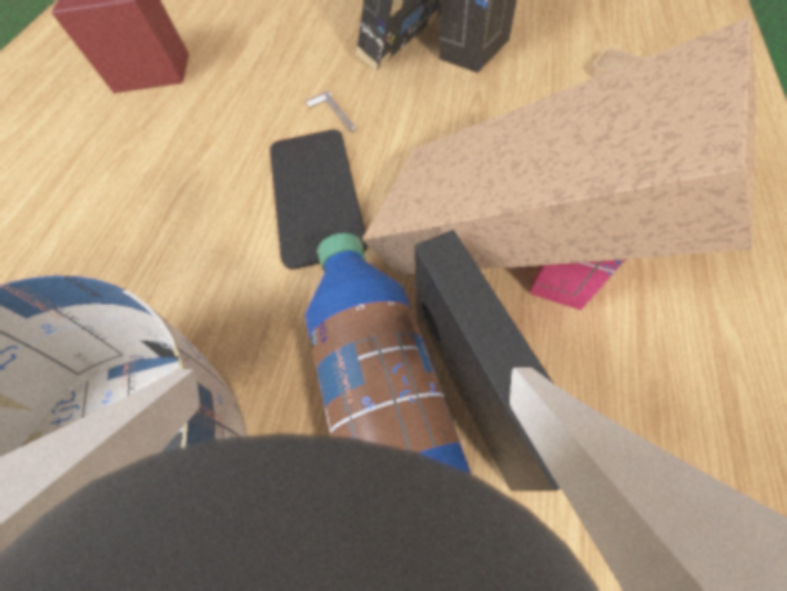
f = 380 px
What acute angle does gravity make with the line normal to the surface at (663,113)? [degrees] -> 37
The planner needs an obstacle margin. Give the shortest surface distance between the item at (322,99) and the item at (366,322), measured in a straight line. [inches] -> 5.8
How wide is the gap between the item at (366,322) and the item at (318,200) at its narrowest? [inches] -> 0.6
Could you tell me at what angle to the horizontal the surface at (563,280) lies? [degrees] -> 90
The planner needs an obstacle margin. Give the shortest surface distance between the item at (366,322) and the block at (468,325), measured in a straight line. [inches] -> 0.3
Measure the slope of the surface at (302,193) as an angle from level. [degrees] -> 0
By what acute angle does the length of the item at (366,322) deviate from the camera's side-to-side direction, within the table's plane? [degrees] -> 73
